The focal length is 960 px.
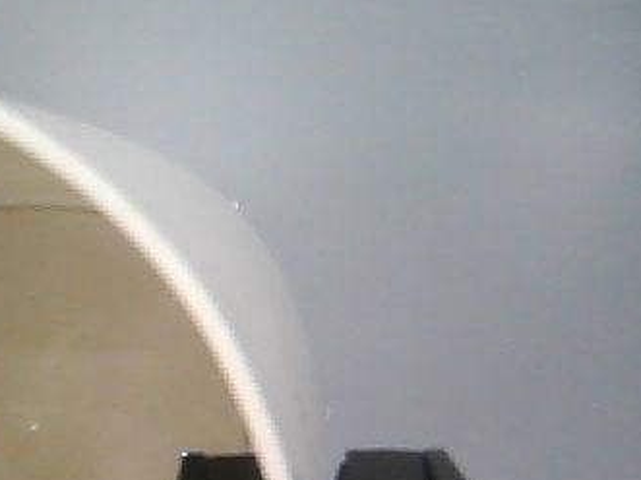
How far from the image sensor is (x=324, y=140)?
143.1cm

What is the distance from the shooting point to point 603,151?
4.538ft

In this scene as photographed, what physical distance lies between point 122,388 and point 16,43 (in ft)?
4.725

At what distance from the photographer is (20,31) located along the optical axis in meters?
1.508

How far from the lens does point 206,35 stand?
61.50 inches

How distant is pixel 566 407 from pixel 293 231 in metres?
0.434

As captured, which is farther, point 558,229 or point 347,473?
point 558,229

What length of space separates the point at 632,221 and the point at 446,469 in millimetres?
1265

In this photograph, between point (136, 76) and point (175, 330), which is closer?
point (175, 330)

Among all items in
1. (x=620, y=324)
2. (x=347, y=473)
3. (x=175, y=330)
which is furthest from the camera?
(x=620, y=324)

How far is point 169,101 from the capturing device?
1.492m

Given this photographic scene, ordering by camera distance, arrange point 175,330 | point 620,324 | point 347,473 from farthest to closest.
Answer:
point 620,324
point 175,330
point 347,473

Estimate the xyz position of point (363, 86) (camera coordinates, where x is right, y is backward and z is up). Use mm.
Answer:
(66, -1489, 239)

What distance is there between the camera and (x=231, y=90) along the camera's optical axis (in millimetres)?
1501

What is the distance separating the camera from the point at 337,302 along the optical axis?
1.261m

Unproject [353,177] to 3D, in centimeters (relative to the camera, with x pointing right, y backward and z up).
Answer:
(4.8, -138.5, 9.1)

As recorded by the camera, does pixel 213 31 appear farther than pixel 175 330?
Yes

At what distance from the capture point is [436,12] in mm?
1576

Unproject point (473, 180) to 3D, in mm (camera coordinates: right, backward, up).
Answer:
(218, -1367, 84)

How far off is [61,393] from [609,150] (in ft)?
4.247

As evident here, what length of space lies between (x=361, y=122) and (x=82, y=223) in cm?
128.2

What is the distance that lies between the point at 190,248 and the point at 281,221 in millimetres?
1233

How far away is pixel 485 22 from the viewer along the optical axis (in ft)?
5.098
